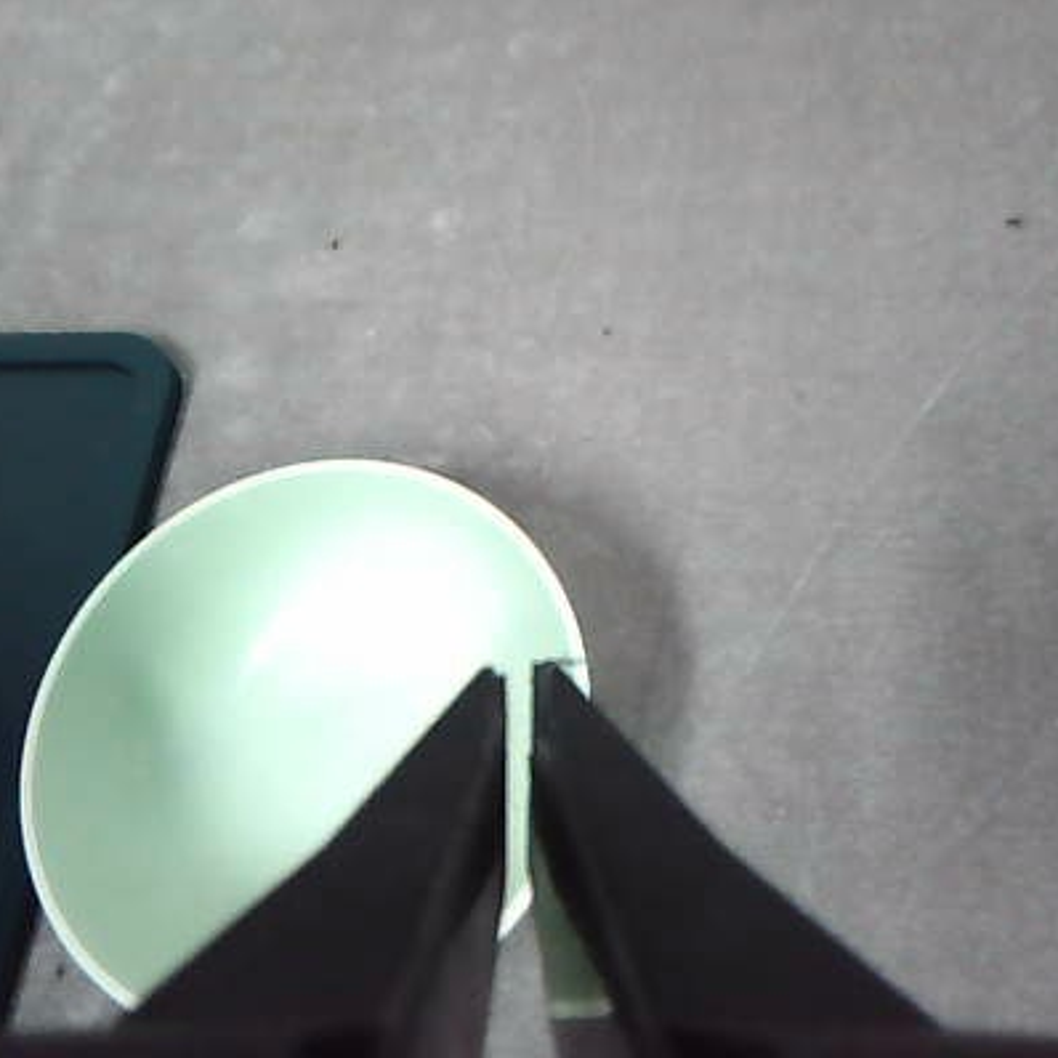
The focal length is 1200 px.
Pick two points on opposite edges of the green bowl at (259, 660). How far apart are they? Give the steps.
Actual span ≈ 13.8 cm
Edges: (21, 773), (582, 662)
Span in the image = √((582 − 21)² + (773 − 662)²) = 572 px
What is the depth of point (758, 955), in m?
0.07
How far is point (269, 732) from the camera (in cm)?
34.2
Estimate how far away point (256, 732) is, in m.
0.34
